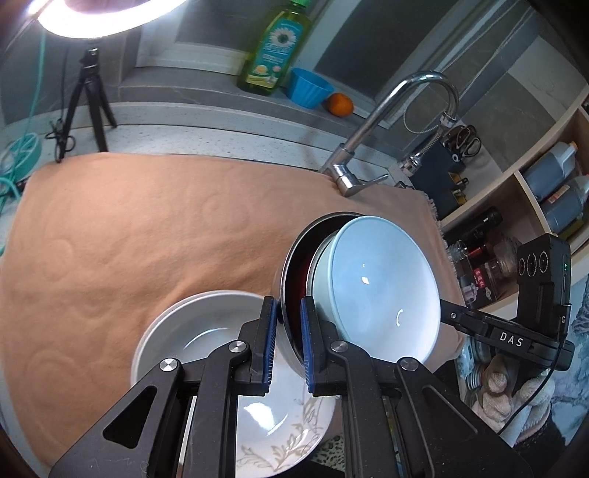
Please tell me whether pixel <249, 197> or pixel <311, 176> is farther from the camera. Answer in a sentence.
=> Of pixel <249, 197> and pixel <311, 176>, the camera is farther from pixel <311, 176>.
Please tell me whether pixel <234, 228> or pixel <225, 89> is farther from the camera. Answer in a sentence.
=> Of pixel <234, 228> and pixel <225, 89>, the camera is farther from pixel <225, 89>.
Please tell me whether pixel <175, 288> or pixel <418, 174> is farther from the camera. Answer in a sentence.
=> Of pixel <175, 288> and pixel <418, 174>, the camera is farther from pixel <418, 174>.
How far is pixel <175, 288> located from pixel <144, 184>? In cm, please. Answer in a sentence.
=> The real-world distance between pixel <175, 288> and pixel <144, 184> is approximately 14.8 cm.
Tell me how far into the scene pixel <144, 184> sits, measured from the camera. In cm, please. Answer in a sentence.
=> The camera's distance to pixel <144, 184> comes out to 24.6 cm.
Not the pixel distance, the real one: how far is pixel <249, 197> from pixel <418, 174>? In cm, please. Answer in a sentence.
=> The 3D distance between pixel <249, 197> and pixel <418, 174> comes to 57.4 cm.
Pixel <234, 228> from pixel <225, 89>, distance? In cm, please. Answer in a sentence.
=> The distance of pixel <234, 228> from pixel <225, 89> is about 30.2 cm.
